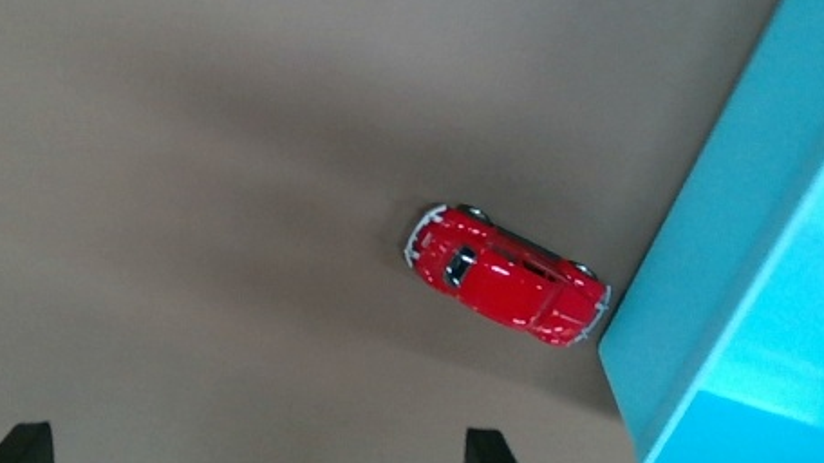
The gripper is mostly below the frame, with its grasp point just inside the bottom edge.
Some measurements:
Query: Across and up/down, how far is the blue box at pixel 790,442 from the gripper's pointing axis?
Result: 28.4 cm to the right, 10.9 cm down.
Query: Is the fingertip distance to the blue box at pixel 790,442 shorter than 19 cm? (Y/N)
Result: N.
